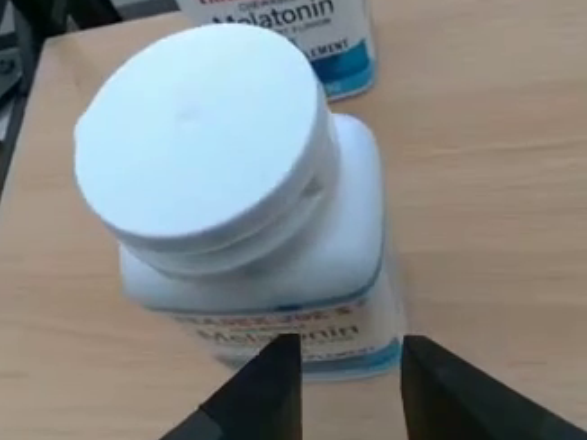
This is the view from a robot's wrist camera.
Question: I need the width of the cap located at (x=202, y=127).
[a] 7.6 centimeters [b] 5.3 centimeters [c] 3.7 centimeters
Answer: [c]

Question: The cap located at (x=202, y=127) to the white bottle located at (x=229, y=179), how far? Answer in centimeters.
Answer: 1.0 centimeters.

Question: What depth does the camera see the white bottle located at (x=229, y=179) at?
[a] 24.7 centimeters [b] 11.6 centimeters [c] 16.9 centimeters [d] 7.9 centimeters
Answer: [d]

